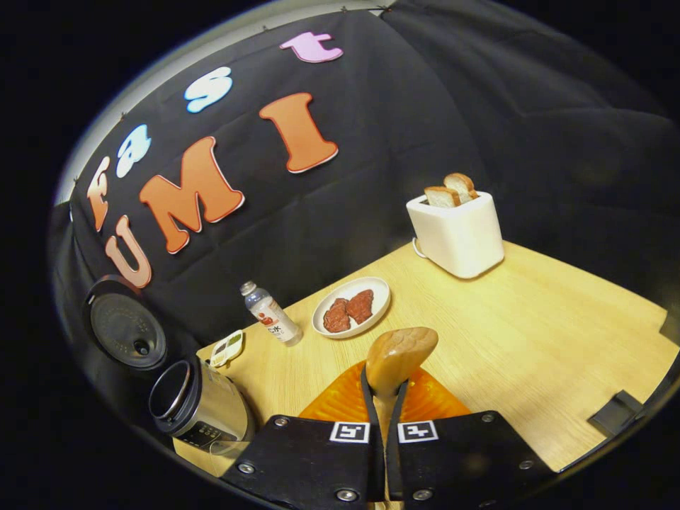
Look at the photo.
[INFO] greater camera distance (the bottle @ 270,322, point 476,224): the bottle @ 270,322
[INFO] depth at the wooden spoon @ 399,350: 9.7 cm
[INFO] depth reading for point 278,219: 67.5 cm
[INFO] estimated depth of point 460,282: 40.4 cm
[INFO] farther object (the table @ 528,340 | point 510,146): point 510,146
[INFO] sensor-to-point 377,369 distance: 9.9 cm
